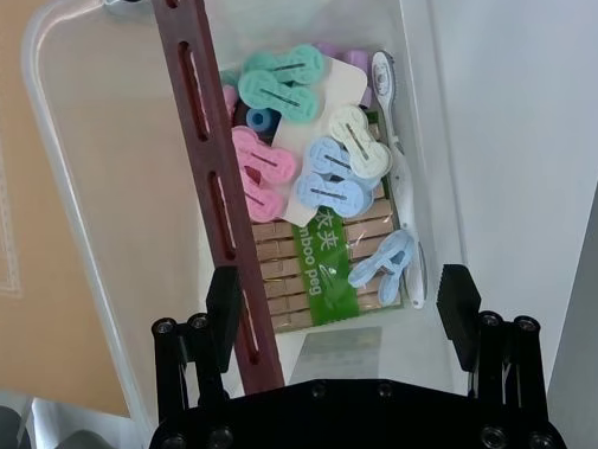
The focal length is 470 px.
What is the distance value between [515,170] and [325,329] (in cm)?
18.5

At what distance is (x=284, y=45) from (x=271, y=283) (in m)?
0.180

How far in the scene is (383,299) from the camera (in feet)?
1.147

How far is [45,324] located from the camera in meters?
0.518

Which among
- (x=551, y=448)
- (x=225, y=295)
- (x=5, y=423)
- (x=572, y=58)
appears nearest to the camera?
(x=551, y=448)

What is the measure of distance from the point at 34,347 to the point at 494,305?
492 millimetres

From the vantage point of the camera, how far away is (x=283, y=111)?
1.078 feet

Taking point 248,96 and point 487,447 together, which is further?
point 248,96

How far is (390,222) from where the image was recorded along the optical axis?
1.138 ft

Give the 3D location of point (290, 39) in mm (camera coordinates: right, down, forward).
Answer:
(-6, -138, 349)

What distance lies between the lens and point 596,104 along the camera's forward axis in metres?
0.305

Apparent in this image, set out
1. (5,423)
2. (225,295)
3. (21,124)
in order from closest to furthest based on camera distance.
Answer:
(225,295)
(21,124)
(5,423)

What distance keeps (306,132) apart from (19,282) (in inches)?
15.07

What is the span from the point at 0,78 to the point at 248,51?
26.7cm

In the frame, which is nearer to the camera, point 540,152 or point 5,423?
point 540,152

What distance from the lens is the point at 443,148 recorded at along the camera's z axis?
1.016 ft

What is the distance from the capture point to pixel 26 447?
2.208ft

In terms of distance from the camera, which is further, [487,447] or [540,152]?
[540,152]

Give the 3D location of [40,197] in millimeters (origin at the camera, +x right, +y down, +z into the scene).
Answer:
(-264, -28, 477)

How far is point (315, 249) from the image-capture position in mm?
351

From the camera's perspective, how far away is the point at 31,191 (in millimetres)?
478

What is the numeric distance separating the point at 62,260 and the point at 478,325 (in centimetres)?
45.9

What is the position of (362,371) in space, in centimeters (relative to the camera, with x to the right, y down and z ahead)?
(4.3, 9.8, 30.8)
